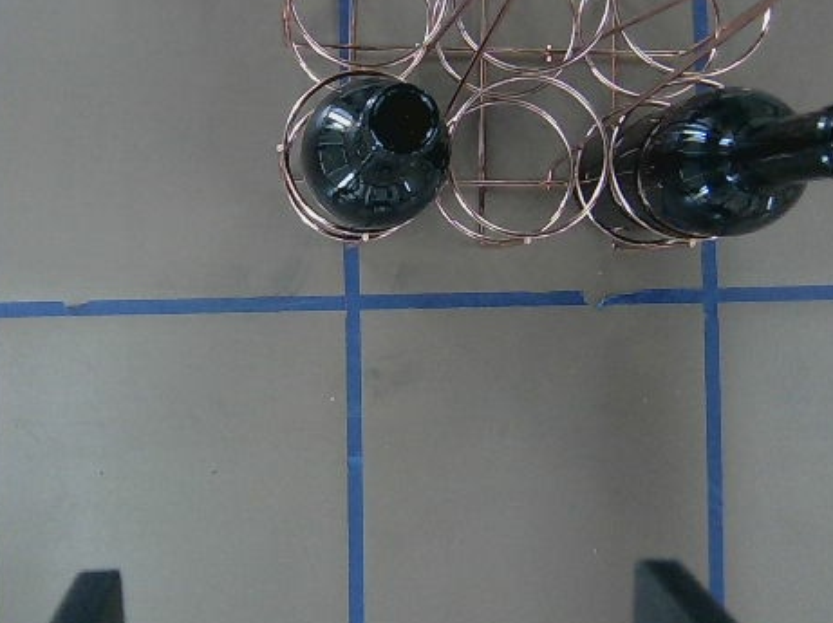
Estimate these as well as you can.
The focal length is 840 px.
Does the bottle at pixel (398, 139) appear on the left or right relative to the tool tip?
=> right
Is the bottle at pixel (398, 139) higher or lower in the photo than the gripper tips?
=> higher
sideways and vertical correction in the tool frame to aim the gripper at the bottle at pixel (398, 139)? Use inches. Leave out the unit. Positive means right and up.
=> (0.7, 3.7)
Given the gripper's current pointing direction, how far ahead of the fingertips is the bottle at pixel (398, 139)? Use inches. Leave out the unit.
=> 5.8
